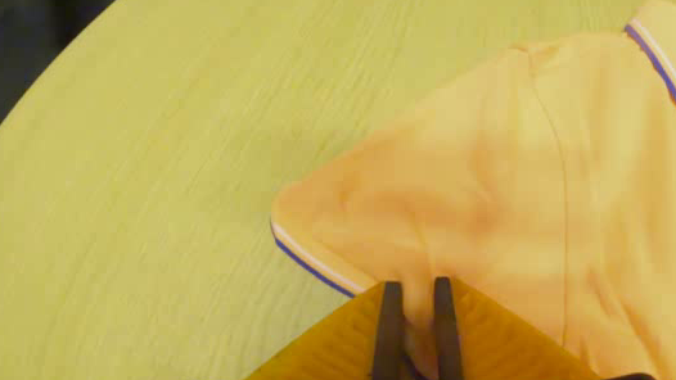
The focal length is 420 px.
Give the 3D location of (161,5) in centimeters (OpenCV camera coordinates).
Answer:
(-16.3, -16.9, 30.3)

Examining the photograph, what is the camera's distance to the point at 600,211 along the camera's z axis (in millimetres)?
155

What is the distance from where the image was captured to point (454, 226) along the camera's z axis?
167 millimetres

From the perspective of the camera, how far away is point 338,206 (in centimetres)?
18.1

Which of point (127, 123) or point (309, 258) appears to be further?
point (127, 123)

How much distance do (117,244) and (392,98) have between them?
17.9cm

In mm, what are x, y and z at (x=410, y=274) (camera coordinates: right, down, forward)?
(28, 39, 161)

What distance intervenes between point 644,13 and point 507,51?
4.52 inches

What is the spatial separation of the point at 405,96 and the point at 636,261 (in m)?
0.151

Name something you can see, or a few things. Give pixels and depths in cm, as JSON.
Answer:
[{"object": "orange polo shirt", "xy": [621, 216], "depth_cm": 15.2}, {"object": "wooden bench", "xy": [147, 176], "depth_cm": 22.1}]

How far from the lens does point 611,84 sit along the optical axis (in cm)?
18.2

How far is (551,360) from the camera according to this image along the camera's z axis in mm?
93

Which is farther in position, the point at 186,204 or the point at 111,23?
the point at 111,23

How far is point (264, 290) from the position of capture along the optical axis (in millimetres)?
180

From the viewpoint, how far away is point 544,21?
22.4 centimetres

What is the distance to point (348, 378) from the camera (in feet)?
0.322

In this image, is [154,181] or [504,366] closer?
[504,366]

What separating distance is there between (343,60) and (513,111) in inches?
4.21
